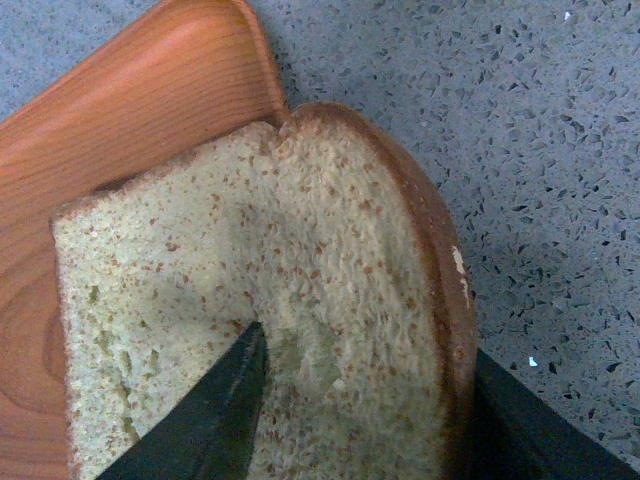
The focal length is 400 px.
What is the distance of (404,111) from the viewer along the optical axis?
0.385 ft

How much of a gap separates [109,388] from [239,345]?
7.0cm

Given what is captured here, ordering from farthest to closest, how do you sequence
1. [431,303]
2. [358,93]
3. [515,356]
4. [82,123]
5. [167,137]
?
[82,123], [167,137], [358,93], [515,356], [431,303]

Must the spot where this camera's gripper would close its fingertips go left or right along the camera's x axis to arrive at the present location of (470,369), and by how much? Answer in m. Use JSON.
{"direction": "right", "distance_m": 0.020}

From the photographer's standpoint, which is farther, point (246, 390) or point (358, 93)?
point (358, 93)

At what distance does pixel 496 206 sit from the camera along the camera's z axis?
0.106m

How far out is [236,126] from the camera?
13.9 centimetres

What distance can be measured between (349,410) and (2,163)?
0.678ft

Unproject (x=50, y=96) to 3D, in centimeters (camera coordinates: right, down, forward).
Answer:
(-11.6, -6.4, 17.0)

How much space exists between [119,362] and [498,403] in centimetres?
11.2

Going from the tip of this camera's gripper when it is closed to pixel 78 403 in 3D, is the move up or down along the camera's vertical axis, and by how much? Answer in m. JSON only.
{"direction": "down", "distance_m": 0.033}

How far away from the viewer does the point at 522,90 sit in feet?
0.345

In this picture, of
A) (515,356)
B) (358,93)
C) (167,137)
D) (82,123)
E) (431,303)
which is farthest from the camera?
(82,123)

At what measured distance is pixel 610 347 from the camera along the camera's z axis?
0.308 ft

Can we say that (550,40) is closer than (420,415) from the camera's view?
No

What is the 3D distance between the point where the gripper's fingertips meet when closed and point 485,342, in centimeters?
3.6

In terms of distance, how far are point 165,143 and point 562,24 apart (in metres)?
0.133

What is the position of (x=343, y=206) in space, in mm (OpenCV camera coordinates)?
(5, -8, 84)

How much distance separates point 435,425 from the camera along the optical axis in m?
0.072

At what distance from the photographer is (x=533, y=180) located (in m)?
0.103

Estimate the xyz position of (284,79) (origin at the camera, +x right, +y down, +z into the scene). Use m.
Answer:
(-0.012, -0.056, 0.135)

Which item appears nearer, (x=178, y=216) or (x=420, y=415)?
(x=420, y=415)

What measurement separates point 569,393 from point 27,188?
22.6 cm

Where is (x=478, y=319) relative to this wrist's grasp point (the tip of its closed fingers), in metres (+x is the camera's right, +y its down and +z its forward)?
(0.034, -0.003, 0.005)

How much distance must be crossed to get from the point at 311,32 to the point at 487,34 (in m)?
0.056

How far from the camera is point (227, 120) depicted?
5.55 inches

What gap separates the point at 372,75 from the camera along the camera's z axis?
0.401ft
